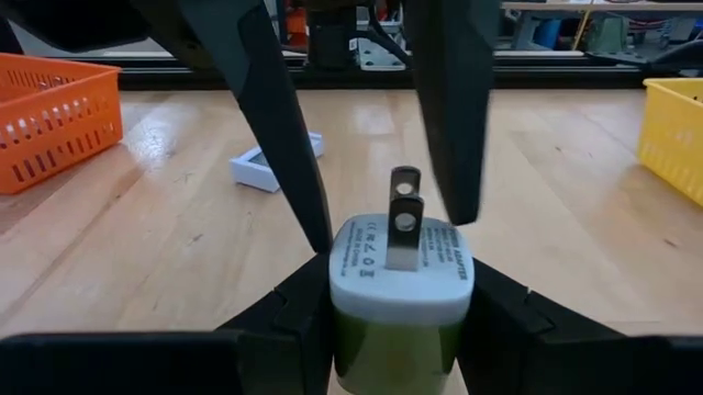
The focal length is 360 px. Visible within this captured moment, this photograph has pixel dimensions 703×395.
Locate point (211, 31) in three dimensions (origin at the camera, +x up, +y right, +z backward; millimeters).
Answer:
(37, -32, -78)

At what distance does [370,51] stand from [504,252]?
319 millimetres

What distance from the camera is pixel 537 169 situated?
25.6cm

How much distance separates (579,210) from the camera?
21.5 centimetres

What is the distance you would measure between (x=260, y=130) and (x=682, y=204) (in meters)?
0.264

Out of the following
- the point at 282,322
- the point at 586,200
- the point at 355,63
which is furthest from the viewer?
the point at 355,63

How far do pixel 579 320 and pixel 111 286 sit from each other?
0.187 m

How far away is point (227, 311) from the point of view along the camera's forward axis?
155 millimetres

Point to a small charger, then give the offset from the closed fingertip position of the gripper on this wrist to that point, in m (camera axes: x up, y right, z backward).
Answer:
[401, 291], offset (0.000, -0.001, 0.037)

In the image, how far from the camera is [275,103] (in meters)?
0.082

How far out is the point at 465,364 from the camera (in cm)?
8.4

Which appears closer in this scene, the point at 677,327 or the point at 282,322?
the point at 282,322

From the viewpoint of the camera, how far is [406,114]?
0.341 metres

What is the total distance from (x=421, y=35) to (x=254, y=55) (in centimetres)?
4.0

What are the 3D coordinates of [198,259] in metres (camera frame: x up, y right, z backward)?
(-0.032, -0.080, -0.182)

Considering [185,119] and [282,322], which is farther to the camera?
[185,119]

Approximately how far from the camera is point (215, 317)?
15.2 centimetres

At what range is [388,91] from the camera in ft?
1.295
